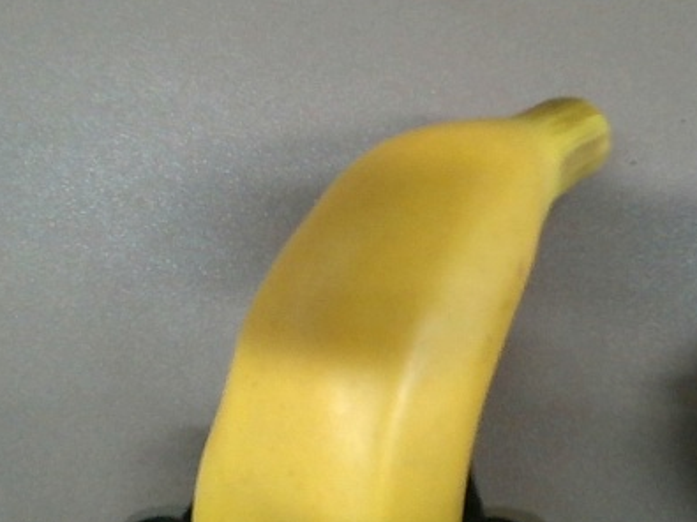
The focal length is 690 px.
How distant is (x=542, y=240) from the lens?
17.7cm

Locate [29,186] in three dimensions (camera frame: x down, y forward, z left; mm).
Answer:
(-20, 185, 84)

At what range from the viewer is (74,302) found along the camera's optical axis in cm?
18.6

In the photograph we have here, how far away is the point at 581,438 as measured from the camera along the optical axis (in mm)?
180

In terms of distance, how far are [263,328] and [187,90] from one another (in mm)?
90

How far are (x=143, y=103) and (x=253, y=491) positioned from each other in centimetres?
11.3

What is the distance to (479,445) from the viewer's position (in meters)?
0.182

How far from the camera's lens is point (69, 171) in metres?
0.184

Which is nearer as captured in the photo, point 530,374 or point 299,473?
point 299,473

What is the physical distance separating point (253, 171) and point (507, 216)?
0.263 feet

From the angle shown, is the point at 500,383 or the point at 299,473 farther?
the point at 500,383

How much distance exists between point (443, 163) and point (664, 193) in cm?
7.9

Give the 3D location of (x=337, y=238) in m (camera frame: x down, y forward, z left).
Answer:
(-0.004, 0.121, 0.002)

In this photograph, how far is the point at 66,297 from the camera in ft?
0.611

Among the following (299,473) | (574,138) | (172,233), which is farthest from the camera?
(172,233)

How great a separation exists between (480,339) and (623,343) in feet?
0.264

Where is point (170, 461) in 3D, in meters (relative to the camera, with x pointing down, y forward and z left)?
(0.054, 0.187, 0.047)

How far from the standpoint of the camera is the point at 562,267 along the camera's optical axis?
17.7 cm

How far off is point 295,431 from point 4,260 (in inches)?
4.65

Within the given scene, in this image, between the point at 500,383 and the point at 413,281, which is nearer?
the point at 413,281

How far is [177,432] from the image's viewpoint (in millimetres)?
187

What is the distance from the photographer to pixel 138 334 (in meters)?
0.186

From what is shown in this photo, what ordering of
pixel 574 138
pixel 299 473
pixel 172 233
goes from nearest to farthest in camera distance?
pixel 299 473, pixel 574 138, pixel 172 233
